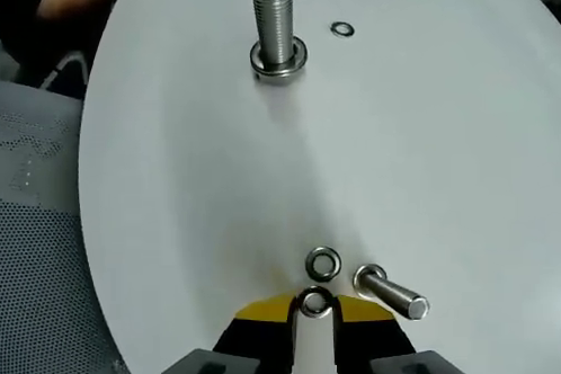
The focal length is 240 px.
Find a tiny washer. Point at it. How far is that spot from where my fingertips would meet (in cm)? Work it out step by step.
Where the fingertips would meet: pixel (323, 290), depth ≈ 12.8 cm
Tiny washer: pixel (323, 250), depth ≈ 12.7 cm
Ahead = object depth - fingertip depth = 12.7 - 12.8 = -0.1 cm
Right of the fingertips ≈ 0.0 cm
Down from the fingertips ≈ -2.4 cm
Straight-line distance = √(ahead² + right² + down²) = √((-0.1)² + 0.0² + (-2.4)²) = 2.4 cm
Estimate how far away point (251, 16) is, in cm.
15.9
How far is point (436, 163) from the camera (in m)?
0.14
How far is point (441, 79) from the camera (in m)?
0.15
